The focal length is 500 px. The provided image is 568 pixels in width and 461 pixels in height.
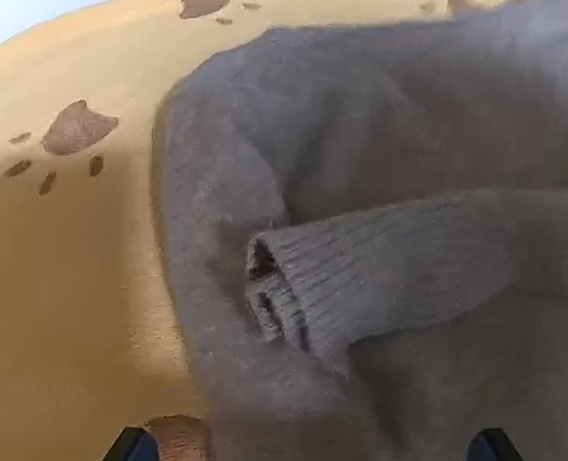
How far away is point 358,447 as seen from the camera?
0.132 metres

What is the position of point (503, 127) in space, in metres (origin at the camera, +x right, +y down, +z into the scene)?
(0.105, -0.053, 0.222)

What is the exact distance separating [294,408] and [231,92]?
13.8 centimetres

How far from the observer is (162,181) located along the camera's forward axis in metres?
0.196

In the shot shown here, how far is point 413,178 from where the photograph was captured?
0.199 meters

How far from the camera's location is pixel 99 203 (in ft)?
0.695

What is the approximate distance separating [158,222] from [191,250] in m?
0.038

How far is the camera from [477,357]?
0.154 m

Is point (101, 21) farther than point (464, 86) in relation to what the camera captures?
Yes

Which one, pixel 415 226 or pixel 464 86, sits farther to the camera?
pixel 464 86

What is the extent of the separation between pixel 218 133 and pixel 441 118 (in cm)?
10.4

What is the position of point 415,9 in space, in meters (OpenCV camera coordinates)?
(0.084, -0.150, 0.300)

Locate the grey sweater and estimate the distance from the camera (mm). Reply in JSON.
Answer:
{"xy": [525, 320], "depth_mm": 161}

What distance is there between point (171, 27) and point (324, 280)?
224 millimetres

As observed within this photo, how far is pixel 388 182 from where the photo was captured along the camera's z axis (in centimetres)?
19.8

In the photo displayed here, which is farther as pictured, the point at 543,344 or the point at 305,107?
the point at 305,107

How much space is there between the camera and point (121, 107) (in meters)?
0.250

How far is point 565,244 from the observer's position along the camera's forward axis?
0.178 m

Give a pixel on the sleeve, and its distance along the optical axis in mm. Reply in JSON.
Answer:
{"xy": [404, 260], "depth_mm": 156}
